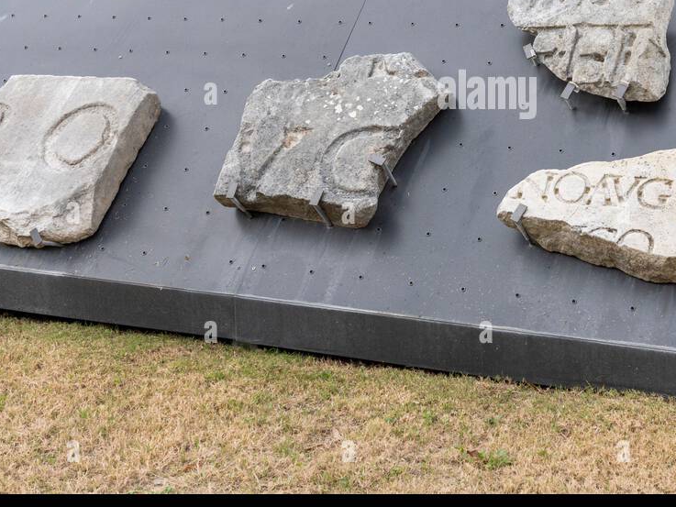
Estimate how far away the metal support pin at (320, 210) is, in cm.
404.5
